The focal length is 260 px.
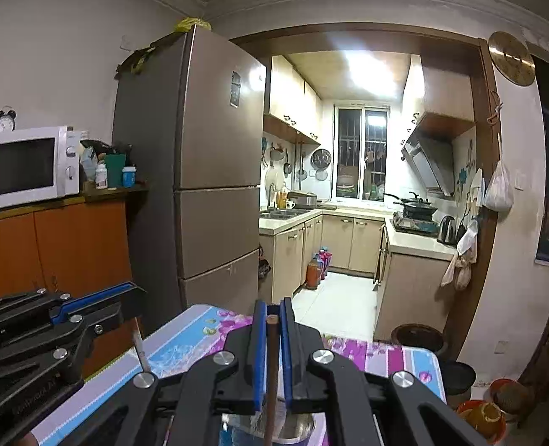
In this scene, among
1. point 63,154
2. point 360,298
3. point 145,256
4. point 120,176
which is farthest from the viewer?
point 360,298

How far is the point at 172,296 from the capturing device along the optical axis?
1.000 metres

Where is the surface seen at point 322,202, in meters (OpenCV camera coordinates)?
(0.643, -0.282, 3.434)

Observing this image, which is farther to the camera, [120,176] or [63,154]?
[120,176]

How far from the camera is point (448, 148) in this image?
5.804 ft

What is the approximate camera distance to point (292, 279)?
2.317 m

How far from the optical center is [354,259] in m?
3.069

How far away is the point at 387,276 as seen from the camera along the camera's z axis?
1536 mm

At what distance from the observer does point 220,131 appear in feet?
3.374

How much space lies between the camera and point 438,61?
46.40 inches

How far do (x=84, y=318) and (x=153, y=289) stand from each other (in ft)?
3.641

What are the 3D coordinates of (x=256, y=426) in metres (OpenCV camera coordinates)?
(-0.022, 0.250, 0.245)

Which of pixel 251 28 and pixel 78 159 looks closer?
pixel 78 159

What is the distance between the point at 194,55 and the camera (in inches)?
32.10

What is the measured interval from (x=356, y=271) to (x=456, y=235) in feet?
5.511

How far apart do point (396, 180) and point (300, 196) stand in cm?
135.0

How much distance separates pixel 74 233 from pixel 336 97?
3.416 m

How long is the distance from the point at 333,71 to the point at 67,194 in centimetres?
259.4

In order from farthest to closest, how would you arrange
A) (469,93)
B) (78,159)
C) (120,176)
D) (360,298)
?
(360,298), (469,93), (120,176), (78,159)

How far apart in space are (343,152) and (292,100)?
1.417m

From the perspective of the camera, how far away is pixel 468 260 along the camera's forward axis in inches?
43.93

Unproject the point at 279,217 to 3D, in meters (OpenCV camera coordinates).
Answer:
(0.050, -0.051, 2.382)

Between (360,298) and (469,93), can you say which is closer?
(469,93)
